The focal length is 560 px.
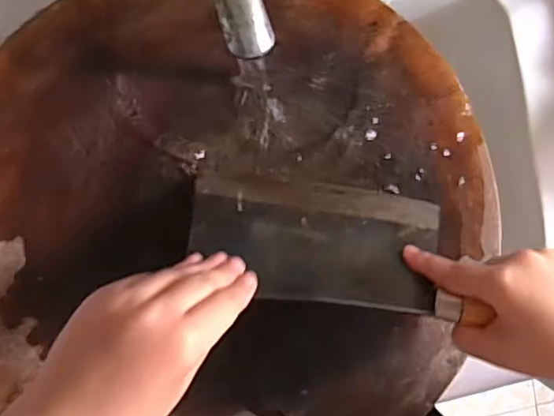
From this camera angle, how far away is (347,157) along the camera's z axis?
16.24 inches

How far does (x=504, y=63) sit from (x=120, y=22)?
12.37 inches

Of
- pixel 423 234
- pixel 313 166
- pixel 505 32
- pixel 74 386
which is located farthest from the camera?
pixel 505 32

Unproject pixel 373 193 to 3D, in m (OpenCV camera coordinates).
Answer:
(0.073, -0.011, 0.404)

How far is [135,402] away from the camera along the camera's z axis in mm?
272

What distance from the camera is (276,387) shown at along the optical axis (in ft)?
1.316

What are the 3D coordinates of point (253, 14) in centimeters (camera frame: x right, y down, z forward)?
(-1.3, -12.2, 35.6)

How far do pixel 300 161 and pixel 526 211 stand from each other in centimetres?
21.6

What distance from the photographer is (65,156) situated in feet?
1.354

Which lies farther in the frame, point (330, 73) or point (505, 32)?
point (505, 32)

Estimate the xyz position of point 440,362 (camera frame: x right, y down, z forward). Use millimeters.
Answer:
(119, 112, 394)

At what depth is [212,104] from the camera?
41.6 cm

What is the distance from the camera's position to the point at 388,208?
1.286 ft

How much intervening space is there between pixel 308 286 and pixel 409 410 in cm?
12.9

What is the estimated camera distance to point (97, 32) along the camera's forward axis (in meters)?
0.417

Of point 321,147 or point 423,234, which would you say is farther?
point 321,147

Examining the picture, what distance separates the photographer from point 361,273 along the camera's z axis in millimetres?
351

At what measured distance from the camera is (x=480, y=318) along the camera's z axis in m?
0.319

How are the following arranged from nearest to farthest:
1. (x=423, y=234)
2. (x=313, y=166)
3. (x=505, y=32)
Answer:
(x=423, y=234) → (x=313, y=166) → (x=505, y=32)

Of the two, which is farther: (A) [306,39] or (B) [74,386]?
(A) [306,39]

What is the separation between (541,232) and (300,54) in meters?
0.258

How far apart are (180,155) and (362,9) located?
177 mm

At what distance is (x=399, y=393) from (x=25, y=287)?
10.33 inches
